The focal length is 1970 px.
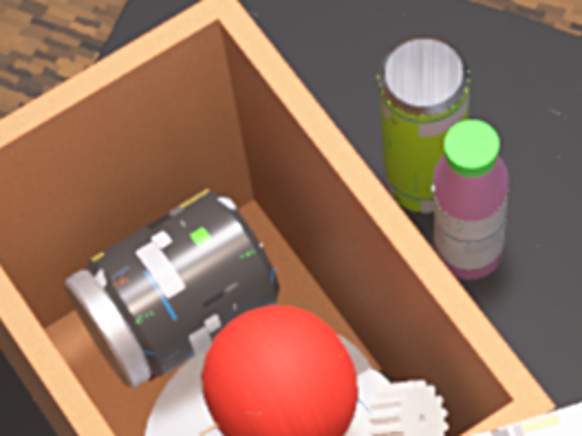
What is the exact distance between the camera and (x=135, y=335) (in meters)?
1.120

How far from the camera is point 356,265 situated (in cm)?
111.1

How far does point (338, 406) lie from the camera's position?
98.3 centimetres

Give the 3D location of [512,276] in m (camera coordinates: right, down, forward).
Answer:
(0.139, 0.037, 1.234)

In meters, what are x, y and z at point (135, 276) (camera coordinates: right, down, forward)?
(-0.088, 0.033, 1.121)

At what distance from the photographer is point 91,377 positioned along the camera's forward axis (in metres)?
1.221

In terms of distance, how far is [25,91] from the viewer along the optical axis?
2345 millimetres

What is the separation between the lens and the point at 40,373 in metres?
0.988

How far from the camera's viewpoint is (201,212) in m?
1.140

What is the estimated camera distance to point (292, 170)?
1.122 m

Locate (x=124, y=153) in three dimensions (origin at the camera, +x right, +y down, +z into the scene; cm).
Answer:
(-9.5, -3.7, 112.8)

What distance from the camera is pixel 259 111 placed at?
1113mm
